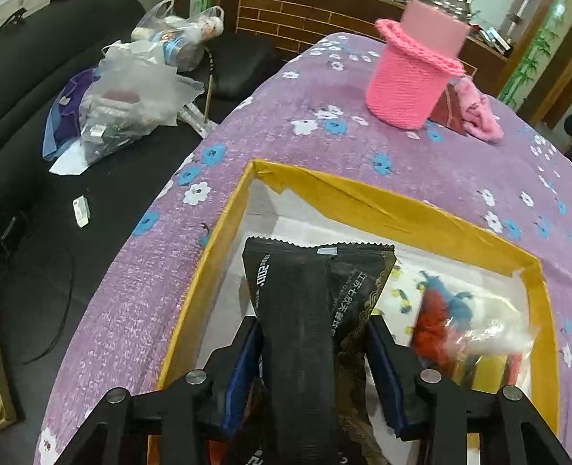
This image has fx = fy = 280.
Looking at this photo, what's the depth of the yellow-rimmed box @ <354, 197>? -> The depth is 16.1 cm.
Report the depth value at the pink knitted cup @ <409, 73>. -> That's 22.2 cm.
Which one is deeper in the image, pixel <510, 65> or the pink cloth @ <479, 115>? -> Pixel <510, 65>, I'd say.
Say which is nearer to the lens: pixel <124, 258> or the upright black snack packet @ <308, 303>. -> Going with the upright black snack packet @ <308, 303>.
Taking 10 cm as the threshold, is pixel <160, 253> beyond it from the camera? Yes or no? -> yes
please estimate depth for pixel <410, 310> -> 13.4 cm from the camera.
